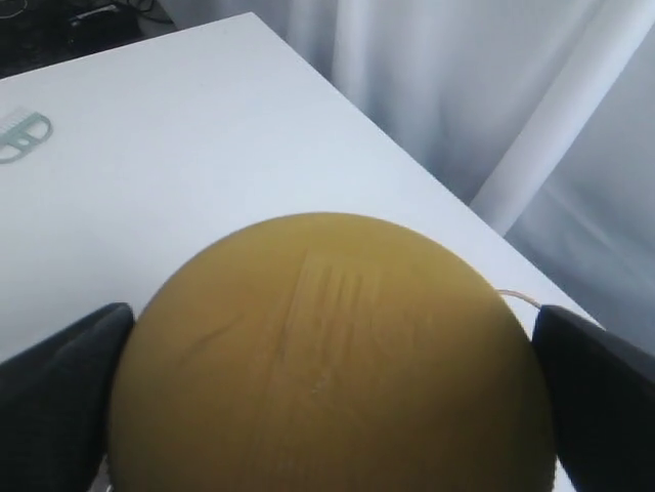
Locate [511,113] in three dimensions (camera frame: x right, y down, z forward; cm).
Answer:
(24.3, -14.8, 66.8)

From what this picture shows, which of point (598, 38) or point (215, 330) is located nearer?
point (215, 330)

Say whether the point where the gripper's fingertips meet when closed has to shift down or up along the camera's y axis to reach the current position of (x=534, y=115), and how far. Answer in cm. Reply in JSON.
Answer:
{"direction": "up", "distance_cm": 17.1}

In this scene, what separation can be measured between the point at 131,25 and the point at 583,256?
2.034 metres

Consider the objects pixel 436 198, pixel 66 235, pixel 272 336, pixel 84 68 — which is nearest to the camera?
pixel 272 336

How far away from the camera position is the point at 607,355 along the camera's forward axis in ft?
0.304

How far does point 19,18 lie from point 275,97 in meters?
1.855

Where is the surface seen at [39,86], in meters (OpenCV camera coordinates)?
(-0.445, -0.216, 0.790)

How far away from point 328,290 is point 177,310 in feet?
0.114

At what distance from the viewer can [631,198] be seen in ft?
2.124

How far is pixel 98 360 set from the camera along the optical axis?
0.343 ft

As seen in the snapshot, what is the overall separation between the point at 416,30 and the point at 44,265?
57.3cm

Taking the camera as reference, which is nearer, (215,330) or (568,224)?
(215,330)

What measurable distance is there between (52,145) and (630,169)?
2.508ft

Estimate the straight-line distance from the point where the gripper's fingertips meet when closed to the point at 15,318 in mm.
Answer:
550

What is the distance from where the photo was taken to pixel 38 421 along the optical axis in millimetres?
85

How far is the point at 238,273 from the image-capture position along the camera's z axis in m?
0.120

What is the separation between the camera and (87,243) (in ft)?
2.026

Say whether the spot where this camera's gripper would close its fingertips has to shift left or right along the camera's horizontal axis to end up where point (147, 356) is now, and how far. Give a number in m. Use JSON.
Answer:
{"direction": "left", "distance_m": 0.041}

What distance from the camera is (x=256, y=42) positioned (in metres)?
0.906

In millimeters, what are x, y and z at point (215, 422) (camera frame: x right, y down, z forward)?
(-22, 40, 102)

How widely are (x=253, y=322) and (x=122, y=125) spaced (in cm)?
71.9

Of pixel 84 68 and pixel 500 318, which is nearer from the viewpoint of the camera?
pixel 500 318

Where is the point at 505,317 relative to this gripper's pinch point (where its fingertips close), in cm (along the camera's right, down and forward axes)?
(4.2, -1.2, 0.3)

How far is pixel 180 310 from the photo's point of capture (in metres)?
0.116

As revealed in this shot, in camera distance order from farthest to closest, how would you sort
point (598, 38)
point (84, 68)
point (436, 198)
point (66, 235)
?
point (84, 68) > point (436, 198) > point (66, 235) > point (598, 38)

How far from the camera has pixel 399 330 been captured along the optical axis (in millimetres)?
113
